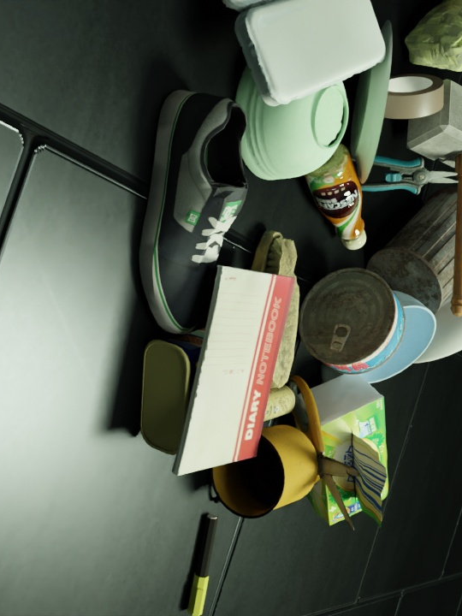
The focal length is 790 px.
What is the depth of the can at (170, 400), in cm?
81.5
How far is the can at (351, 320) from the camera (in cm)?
100.0
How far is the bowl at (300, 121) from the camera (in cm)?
84.7
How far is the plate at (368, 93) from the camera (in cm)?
93.5
